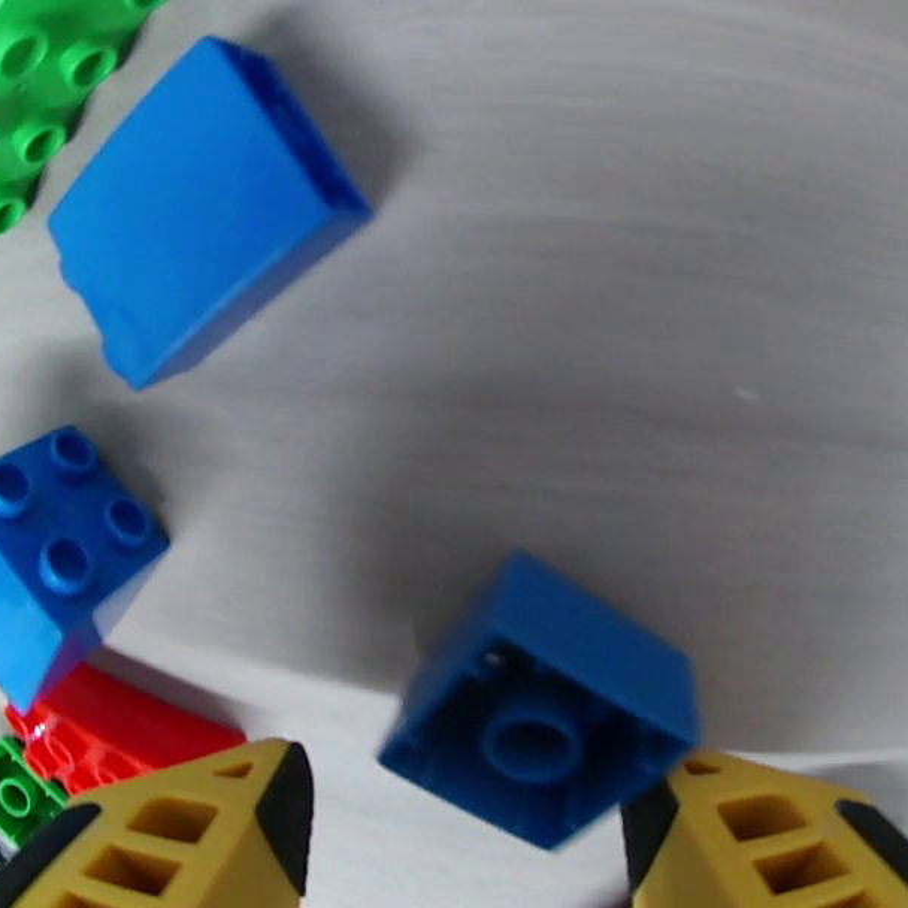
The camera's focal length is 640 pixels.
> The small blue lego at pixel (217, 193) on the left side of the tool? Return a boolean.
True
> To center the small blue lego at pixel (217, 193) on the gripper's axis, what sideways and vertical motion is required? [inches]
left by 1.2 and up by 3.3
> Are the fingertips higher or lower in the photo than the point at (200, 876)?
Higher
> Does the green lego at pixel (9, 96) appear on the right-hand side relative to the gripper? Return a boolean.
False
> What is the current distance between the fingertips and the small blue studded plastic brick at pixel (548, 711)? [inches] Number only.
1.1
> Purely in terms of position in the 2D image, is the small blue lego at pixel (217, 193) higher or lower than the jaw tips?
Higher
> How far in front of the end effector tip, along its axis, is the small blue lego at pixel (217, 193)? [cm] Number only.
1.0
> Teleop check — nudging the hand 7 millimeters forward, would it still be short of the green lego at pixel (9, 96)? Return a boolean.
True
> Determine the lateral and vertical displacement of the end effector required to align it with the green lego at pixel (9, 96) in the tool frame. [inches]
left by 2.8 and up by 4.1
